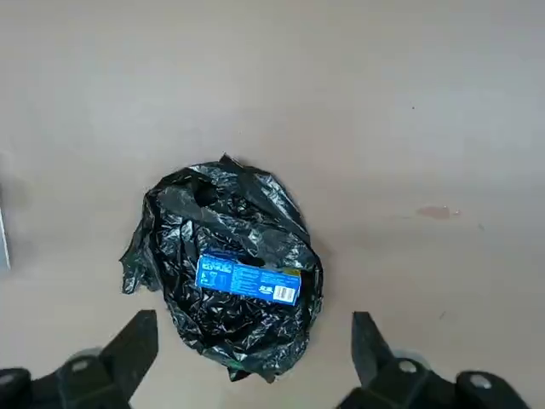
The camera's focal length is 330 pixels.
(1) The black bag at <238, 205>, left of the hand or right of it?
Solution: left
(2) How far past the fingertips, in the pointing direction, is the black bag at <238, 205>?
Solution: approximately 36.4 cm
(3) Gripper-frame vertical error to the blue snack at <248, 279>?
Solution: down 11.9 cm
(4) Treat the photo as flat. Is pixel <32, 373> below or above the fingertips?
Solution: below
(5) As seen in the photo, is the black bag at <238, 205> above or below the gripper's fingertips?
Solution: above
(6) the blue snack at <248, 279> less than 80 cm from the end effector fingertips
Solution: yes
